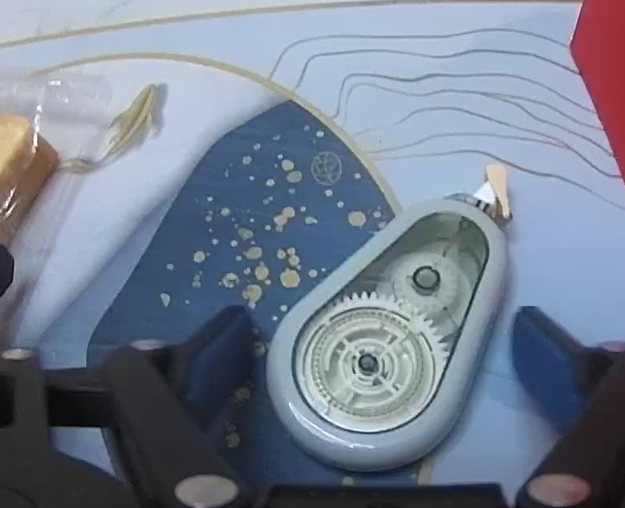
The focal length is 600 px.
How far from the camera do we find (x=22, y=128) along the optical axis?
0.617ft

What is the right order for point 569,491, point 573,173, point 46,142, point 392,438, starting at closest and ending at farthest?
point 569,491, point 392,438, point 573,173, point 46,142

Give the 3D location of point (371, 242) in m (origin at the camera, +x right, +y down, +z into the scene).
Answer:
(0.016, -0.003, 0.164)

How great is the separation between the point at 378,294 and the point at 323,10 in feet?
0.45

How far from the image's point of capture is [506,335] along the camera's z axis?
162 mm

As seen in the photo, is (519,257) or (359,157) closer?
(519,257)

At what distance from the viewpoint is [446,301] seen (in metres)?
0.16

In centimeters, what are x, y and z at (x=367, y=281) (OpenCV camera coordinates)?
(1.5, 0.7, 16.1)

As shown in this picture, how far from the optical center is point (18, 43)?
0.811 ft

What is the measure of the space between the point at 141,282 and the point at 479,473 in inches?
4.46

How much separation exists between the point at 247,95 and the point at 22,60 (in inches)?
4.55

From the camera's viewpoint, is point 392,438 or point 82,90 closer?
point 392,438

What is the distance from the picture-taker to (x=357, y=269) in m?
0.16

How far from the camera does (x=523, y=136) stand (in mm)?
195

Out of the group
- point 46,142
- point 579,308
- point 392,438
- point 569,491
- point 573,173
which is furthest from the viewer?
point 46,142

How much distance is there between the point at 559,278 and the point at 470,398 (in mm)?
47

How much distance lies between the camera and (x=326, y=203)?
0.19m

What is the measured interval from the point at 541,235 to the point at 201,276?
0.11 metres

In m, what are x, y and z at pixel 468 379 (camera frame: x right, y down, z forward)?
(0.039, 0.033, 0.146)

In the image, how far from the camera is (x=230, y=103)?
0.21 meters

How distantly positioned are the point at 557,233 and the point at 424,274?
0.05 m

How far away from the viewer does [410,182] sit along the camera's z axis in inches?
7.50

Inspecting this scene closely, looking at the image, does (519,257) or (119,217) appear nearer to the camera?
(519,257)
